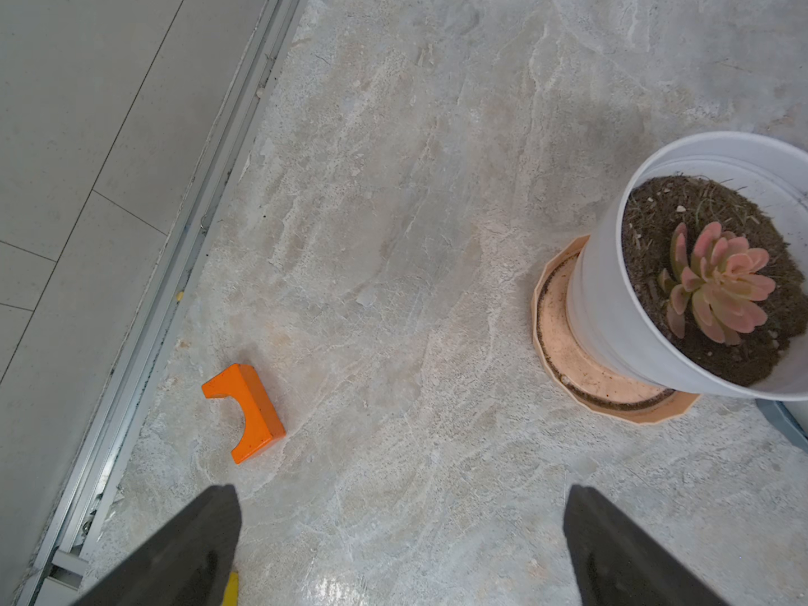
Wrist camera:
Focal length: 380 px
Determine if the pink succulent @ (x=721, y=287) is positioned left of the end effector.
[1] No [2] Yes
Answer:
[1] No
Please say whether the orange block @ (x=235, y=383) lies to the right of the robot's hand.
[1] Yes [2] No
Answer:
[2] No
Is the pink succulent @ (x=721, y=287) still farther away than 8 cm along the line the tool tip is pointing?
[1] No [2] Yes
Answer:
[2] Yes
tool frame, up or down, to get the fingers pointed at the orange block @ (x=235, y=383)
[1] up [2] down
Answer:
[2] down
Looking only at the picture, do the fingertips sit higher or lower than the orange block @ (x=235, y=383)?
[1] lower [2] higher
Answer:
[1] lower
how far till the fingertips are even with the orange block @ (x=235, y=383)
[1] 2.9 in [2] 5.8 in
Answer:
[2] 5.8 in
